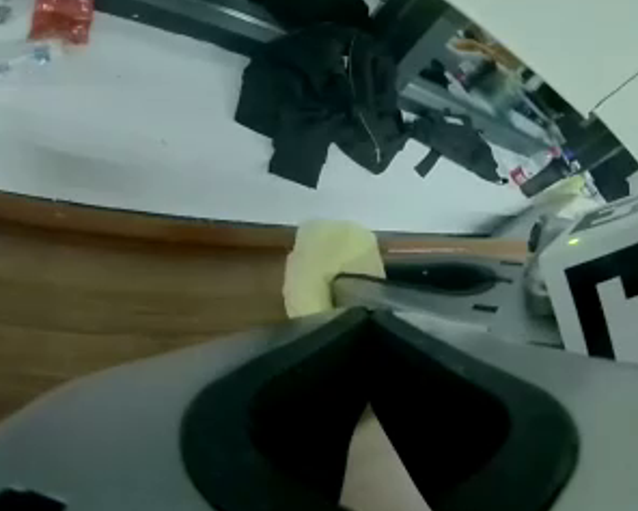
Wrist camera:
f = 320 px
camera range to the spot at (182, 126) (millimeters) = 516
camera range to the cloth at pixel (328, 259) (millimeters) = 197
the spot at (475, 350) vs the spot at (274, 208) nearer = spot at (475, 350)
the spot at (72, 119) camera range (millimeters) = 418
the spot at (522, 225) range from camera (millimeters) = 1095
